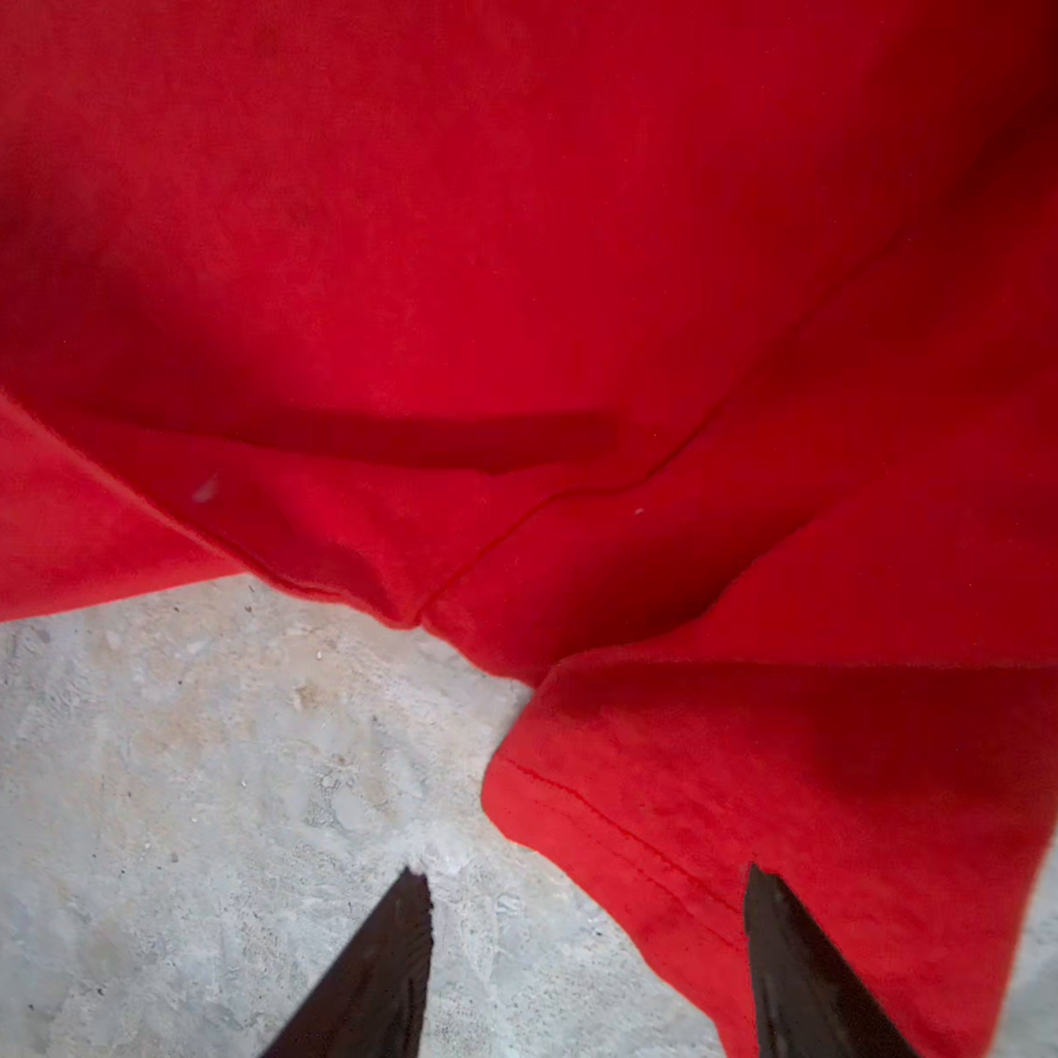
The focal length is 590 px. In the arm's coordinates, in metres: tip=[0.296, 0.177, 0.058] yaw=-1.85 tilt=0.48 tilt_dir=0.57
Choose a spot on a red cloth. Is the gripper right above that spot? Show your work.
Red cloth: pixel (820, 368)
Where the gripper would land: (647, 781)
Gap right in the image ≈ 0.031 m
Gap up in the image ≈ 0.081 m
Image right, in the arm's axes = (cos(yaw), sin(yaw)) = (cos(-1.85), sin(-1.85)) = (-0.276, -0.961)
Image up, in the arm's axes = (-sin(yaw), cos(yaw)) = (0.961, -0.276)
Move = gap right × image right + gap up × image up = 0.031 × (-0.276, -0.961) + 0.081 × (0.961, -0.276) = (0.069, -0.052) m
Target = tip + move = (0.296, 0.177) + (0.069, -0.052) = (0.365, 0.125) m
Length of the move = √(0.069² + (-0.052)²) = 0.086 m
Lined up (within 0.02 m)? 0.086 ≥ 0.02, so no
